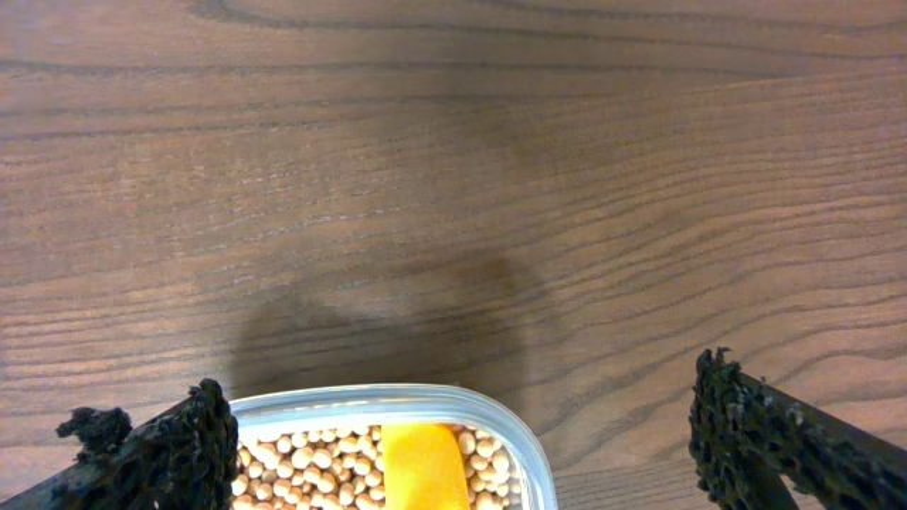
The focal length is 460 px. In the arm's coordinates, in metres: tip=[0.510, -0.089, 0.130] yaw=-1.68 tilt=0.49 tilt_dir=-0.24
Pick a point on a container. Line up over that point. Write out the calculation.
Container: at (370, 404)
Spot straight below the gripper: (431, 337)
Error right in the picture ~ -0.024 m
Error up in the picture ~ -0.015 m
Picture right, in the arm's axes = (cos(yaw), sin(yaw)) = (cos(-1.68), sin(-1.68)) = (-0.109, -0.994)
Picture up, in the arm's axes = (-sin(yaw), cos(yaw)) = (0.994, -0.109)
Move = error right * picture right + error up * picture up = -0.024 * (-0.109, -0.994) + (-0.015) * (0.994, -0.109) = (-0.012, 0.025) m
New position = tip + move = (0.510, -0.089) + (-0.012, 0.025) = (0.498, -0.064) m
Length of the move = sqrt((-0.012)**2 + 0.025**2) = 0.028 m
Lined up to begin with (within 0.02 m)? 0.028 >= 0.02, so no
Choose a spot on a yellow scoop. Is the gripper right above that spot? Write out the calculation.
Yellow scoop: at (423, 461)
Spot straight below the gripper: (431, 337)
Error right in the picture ~ -0.004 m
Error up in the picture ~ -0.039 m
Picture right, in the arm's axes = (cos(yaw), sin(yaw)) = (cos(-1.68), sin(-1.68)) = (-0.109, -0.994)
Picture up, in the arm's axes = (-sin(yaw), cos(yaw)) = (0.994, -0.109)
Move = error right * picture right + error up * picture up = -0.004 * (-0.109, -0.994) + (-0.039) * (0.994, -0.109) = (-0.038, 0.008) m
New position = tip + move = (0.510, -0.089) + (-0.038, 0.008) = (0.472, -0.081) m
Length of the move = sqrt((-0.038)**2 + 0.008**2) = 0.039 m
Lined up (within 0.02 m)? 0.039 >= 0.02, so no
